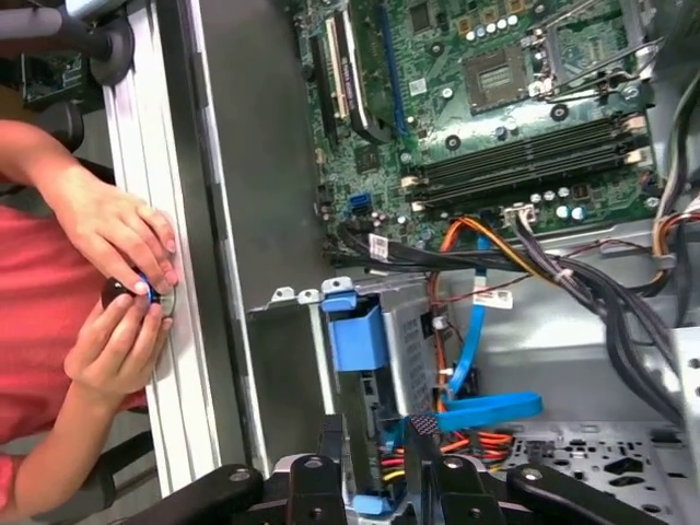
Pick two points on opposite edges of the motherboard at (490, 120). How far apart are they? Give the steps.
Physical size ≈ 24.8 cm
Edges: (312, 126), (644, 116)
Size in the image = √((644 − 312)² + (126 − 116)²) = 332 px
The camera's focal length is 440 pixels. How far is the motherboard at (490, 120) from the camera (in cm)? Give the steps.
Depth = focal length × physical size / size in the image = 440 × 24.8 / 332 = 32.9 cm
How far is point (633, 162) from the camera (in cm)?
28.1
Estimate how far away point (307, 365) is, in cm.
32.7
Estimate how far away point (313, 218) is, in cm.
36.7
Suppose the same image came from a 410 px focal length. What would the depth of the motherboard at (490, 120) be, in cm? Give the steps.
Depth = focal length × physical size / size in the image = 410 × 24.8 / 332 = 30.6 cm
